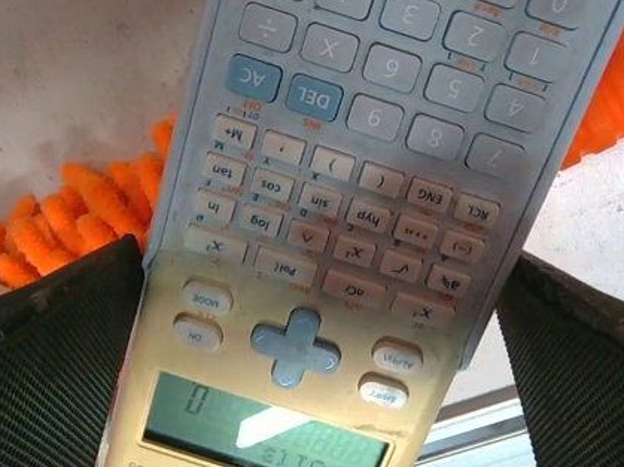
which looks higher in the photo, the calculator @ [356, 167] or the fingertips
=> the calculator @ [356, 167]
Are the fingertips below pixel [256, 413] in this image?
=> no
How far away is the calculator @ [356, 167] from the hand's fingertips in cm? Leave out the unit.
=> 4
